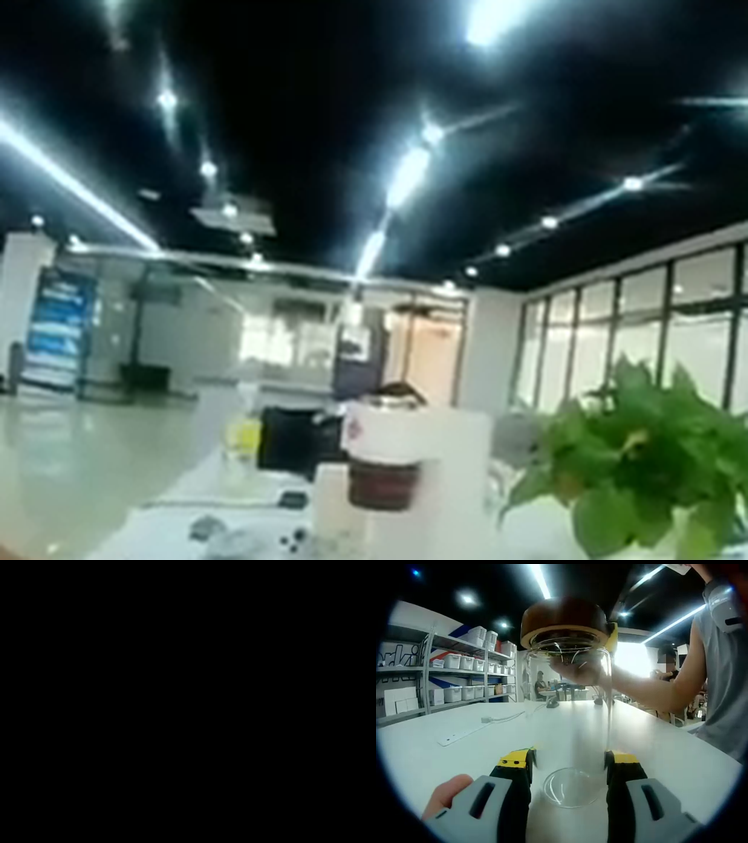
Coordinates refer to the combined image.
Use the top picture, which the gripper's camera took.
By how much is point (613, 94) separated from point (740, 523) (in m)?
3.10

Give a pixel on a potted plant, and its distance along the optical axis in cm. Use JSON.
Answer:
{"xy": [665, 475], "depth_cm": 59.2}

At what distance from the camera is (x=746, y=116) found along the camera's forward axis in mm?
2981

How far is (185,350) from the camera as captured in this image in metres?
5.72

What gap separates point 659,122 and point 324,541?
11.410 feet

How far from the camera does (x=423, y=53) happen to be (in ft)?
10.43

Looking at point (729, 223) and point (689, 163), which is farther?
point (729, 223)

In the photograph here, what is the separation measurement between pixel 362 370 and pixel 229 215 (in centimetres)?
193.7

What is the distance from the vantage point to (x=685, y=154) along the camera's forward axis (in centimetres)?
358.9

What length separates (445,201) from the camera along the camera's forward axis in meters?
5.10

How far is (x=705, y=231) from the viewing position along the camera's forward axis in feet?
15.02

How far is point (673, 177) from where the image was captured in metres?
3.90

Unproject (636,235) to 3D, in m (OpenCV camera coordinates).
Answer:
(2.261, -0.450, 4.996)

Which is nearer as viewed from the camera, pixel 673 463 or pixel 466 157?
pixel 673 463

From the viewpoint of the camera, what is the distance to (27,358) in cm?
545.7

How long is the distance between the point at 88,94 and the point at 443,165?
8.665 ft

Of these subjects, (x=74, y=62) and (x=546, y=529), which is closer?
(x=546, y=529)

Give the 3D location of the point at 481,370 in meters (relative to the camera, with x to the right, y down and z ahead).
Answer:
(1.023, 0.868, 5.758)
